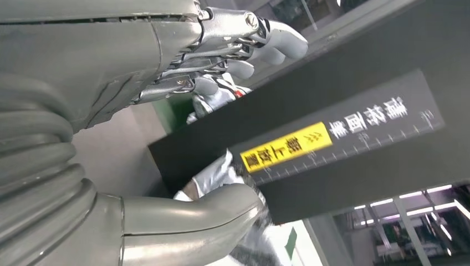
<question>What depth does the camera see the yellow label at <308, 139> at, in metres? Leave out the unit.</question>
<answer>0.242</answer>
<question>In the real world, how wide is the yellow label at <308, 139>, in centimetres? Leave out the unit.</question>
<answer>2.5</answer>
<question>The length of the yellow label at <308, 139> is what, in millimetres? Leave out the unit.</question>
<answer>97</answer>
